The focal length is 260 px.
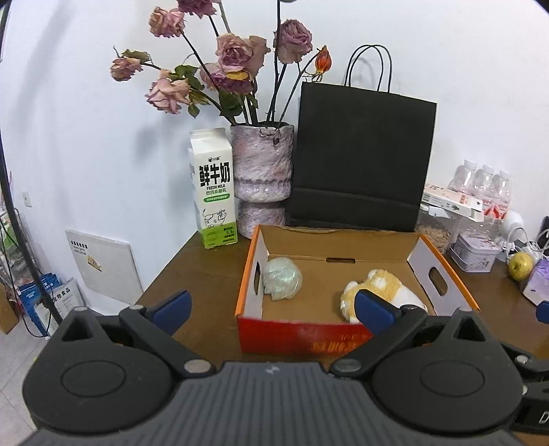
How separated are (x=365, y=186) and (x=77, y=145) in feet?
2.92

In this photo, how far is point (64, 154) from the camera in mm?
682

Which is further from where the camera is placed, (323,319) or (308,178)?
(308,178)

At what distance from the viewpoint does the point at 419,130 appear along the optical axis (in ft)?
1.22

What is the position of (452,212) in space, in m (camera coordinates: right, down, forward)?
(0.355, -0.033, 0.418)

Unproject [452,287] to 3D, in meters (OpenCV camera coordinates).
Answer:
(0.280, 0.091, 0.321)

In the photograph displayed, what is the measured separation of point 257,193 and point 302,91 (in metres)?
0.21

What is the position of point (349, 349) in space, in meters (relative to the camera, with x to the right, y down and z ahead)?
(0.094, 0.148, 0.280)

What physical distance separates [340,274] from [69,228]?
1.08 meters

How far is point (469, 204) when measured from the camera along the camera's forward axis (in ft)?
1.28

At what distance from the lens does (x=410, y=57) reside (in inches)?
15.64

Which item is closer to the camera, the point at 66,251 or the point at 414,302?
the point at 414,302

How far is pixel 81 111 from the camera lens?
1.958 feet

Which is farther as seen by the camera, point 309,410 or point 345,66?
point 345,66

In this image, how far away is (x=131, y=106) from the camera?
568 millimetres

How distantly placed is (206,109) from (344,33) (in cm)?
36.2

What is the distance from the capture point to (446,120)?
1.444 ft

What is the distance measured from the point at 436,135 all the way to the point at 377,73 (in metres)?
0.19

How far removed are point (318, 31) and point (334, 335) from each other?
0.56 metres

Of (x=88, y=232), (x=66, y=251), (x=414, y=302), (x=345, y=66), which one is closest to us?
(x=414, y=302)

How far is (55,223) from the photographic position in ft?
2.81

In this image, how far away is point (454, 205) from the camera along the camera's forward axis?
1.322ft

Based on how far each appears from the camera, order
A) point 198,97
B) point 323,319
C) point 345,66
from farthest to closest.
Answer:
point 345,66
point 198,97
point 323,319
